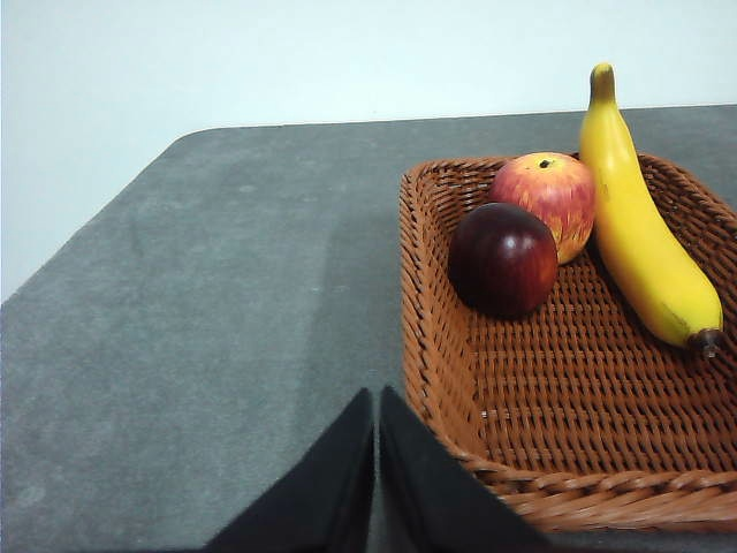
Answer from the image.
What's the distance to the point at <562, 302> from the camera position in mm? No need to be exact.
331 millimetres
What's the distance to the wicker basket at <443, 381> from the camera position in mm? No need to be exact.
218 millimetres
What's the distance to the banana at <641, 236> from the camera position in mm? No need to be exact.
315 millimetres
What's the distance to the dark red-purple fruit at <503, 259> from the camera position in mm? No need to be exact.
289 millimetres
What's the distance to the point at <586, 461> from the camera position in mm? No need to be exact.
235 millimetres
